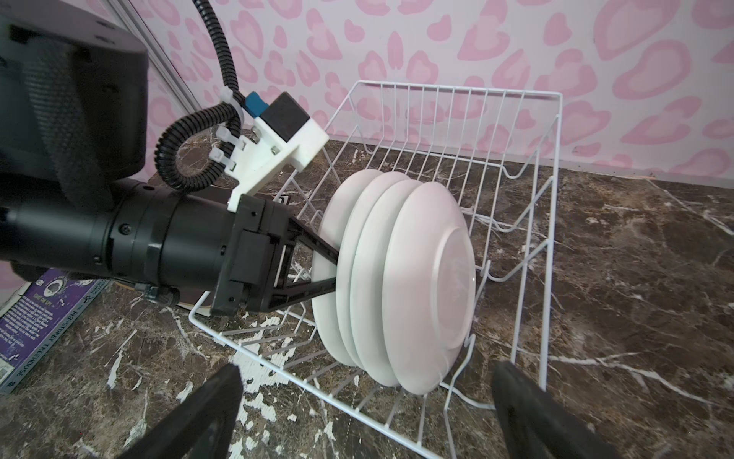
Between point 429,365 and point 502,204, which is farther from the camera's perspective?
point 502,204

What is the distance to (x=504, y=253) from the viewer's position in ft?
1.232

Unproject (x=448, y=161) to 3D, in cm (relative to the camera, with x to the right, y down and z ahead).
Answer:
(16.1, -12.5, 49.5)

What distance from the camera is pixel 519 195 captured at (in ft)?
1.398

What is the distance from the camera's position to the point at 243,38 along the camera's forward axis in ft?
1.709

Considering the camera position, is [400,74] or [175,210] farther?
[400,74]

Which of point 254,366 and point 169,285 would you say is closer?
point 169,285

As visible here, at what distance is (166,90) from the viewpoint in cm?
66.5

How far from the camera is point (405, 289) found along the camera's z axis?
0.199 meters

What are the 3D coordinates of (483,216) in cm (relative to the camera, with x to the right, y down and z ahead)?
(19.1, -2.1, 41.2)

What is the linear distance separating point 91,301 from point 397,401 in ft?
1.778

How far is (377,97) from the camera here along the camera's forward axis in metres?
0.513

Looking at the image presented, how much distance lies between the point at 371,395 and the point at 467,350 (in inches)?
5.00

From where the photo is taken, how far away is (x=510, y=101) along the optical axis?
43.0cm

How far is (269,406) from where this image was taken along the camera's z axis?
31.7cm

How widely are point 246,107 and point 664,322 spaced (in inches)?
19.30

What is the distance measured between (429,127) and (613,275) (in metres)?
0.363
